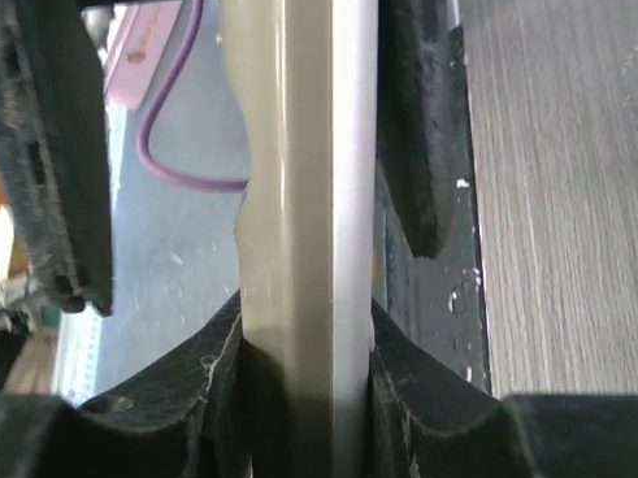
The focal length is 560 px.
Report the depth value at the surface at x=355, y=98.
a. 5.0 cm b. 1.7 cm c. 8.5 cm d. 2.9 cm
c
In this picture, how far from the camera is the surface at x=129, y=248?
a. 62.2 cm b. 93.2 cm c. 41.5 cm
a
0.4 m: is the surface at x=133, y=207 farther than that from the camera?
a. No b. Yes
b
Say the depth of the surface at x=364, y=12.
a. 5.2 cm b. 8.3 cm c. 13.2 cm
b
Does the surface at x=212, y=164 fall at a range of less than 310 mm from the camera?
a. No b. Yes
a
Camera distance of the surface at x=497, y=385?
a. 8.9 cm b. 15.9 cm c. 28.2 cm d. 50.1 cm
c
